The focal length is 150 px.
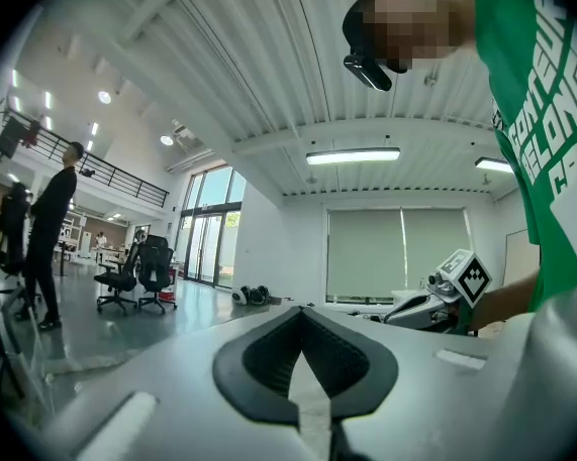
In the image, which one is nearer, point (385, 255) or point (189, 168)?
point (385, 255)

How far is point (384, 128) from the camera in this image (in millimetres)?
1437

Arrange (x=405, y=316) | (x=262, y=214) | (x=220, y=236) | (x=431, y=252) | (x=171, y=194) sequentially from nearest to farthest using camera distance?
(x=405, y=316)
(x=431, y=252)
(x=262, y=214)
(x=220, y=236)
(x=171, y=194)

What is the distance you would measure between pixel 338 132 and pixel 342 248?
2.45 metres

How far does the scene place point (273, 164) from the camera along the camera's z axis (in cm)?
263.0

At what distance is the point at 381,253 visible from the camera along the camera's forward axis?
303.6 centimetres

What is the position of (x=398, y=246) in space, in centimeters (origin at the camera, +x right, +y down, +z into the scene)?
(246.1, 35.5, 293.3)

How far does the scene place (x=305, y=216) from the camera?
3.68 metres

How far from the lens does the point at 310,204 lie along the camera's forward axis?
12.163 ft

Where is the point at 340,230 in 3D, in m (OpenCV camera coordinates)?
(1.205, -0.003, 3.460)

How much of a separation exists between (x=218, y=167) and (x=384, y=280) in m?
6.83

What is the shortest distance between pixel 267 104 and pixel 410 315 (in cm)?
209.4

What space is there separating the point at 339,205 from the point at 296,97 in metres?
2.53

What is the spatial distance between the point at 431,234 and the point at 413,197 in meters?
0.98

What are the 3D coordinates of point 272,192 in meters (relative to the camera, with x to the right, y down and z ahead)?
(-0.371, -0.872, 3.426)

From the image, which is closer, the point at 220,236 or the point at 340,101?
the point at 340,101

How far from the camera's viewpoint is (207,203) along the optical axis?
556.5 centimetres

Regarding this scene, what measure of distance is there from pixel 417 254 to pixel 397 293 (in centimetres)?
138.4

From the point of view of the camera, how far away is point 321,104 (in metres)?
1.41

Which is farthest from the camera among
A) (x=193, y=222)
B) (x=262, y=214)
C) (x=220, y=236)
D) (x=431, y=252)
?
(x=193, y=222)

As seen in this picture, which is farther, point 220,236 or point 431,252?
point 220,236

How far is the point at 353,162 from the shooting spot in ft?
7.71

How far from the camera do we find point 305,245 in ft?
11.55
